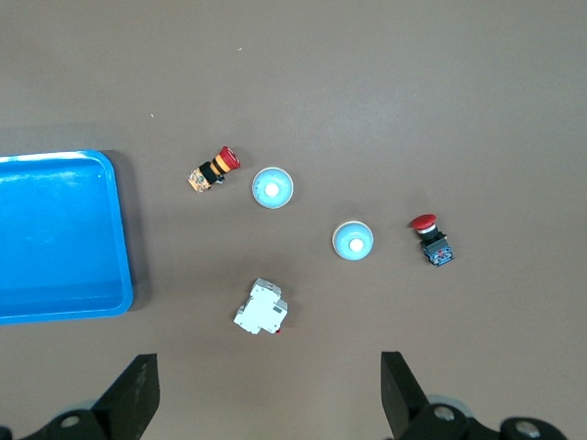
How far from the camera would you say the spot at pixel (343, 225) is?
approx. 59.8 cm
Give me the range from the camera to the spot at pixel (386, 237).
approx. 61.3 cm
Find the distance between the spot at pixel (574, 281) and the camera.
approx. 62.3 cm
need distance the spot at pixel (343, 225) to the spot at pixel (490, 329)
approx. 31.4 cm
